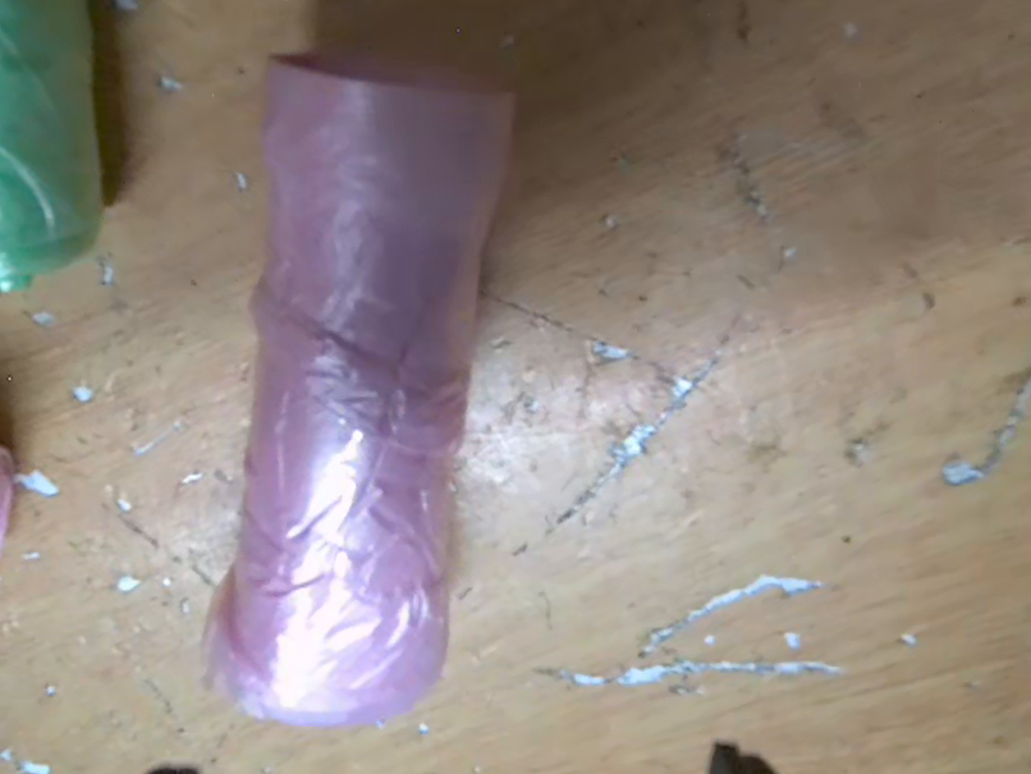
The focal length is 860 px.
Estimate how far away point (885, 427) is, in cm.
15.9
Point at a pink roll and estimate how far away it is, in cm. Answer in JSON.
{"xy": [354, 399], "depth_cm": 12.9}
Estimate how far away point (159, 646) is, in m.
0.18
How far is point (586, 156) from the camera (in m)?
0.15
